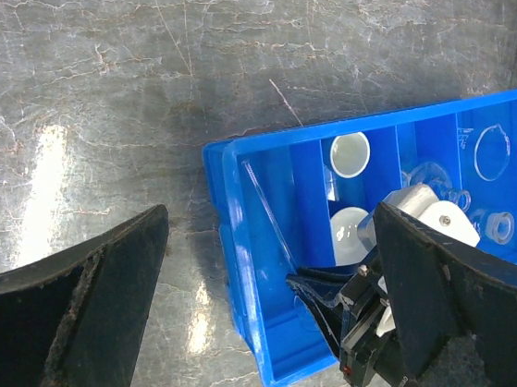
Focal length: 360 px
### Left of the end effector or right of it, where's the small white dish @ (x=350, y=250)? Answer in a sentence.
The lateral correction needed for the small white dish @ (x=350, y=250) is to the right.

### Is the blue bin @ (x=274, y=322) within a radius of 0.15 m around the gripper fingertips?
Nope

### Ignoring left-right and up-down, how far ahead of the fingers along the approach axis is the small white dish @ (x=350, y=250)? Answer in a sentence.
To be level with the small white dish @ (x=350, y=250), the gripper must still advance 0.090 m.

